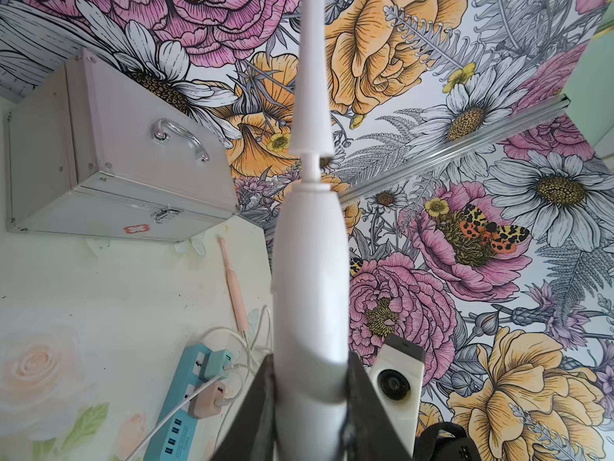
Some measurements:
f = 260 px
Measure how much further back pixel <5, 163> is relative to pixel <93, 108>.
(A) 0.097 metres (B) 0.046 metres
B
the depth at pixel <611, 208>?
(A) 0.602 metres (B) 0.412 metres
A
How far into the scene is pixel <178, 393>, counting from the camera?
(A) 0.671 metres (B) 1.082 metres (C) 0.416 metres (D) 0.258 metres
C
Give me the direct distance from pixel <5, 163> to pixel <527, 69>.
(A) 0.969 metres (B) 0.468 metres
A
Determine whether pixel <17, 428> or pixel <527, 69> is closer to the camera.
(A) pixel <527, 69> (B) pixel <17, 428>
B
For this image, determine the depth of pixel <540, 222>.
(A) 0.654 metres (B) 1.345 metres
A
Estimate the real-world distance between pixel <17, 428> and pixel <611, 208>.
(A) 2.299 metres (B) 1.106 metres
B
